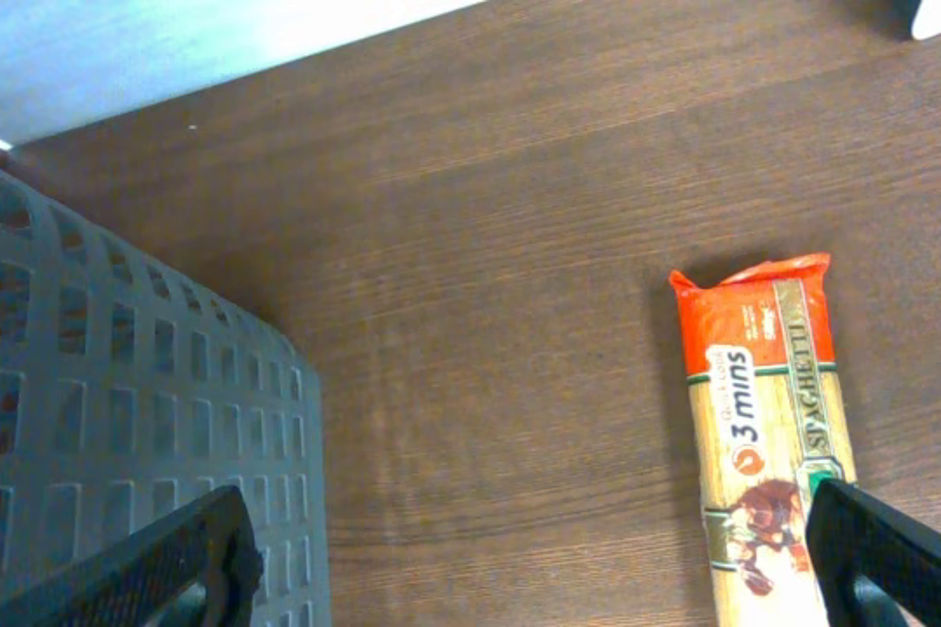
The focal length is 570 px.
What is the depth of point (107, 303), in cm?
21.5
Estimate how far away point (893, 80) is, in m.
0.385
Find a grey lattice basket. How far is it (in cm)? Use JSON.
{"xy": [145, 392], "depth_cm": 23.0}
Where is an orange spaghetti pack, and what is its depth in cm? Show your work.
Position in the image: (758, 342)
Edge pixels: (699, 454), (848, 435)
Size in pixels = sqrt((848 - 699)^2 + (454 - 435)^2) = 150 px
Physical size: about 8.1 cm
Depth = focal length * physical size / size in pixels = 570 * 8.1 / 150 = 30.8 cm
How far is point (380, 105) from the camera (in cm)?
46.7
